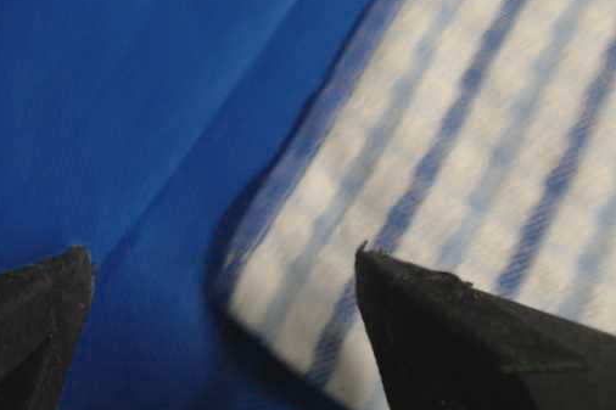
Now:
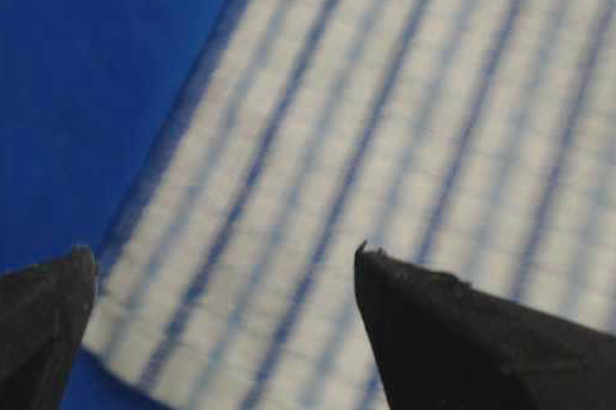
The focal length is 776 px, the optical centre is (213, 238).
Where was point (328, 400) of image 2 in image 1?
hidden
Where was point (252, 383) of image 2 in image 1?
hidden
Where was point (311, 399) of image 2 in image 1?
hidden
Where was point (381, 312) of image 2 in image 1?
on the gripper
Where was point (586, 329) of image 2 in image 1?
on the gripper
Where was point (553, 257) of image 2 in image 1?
out of view
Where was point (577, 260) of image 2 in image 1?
out of view
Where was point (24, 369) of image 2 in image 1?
on the gripper
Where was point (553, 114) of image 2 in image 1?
out of view
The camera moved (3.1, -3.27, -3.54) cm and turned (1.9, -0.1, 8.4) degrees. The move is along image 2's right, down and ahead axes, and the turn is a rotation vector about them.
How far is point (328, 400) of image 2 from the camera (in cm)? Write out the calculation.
In image 1: hidden, so can't triangulate
Depth by eye ≈ 21.2 cm
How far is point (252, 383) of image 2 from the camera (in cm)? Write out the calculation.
In image 1: hidden, so can't triangulate
Depth by eye ≈ 21.5 cm
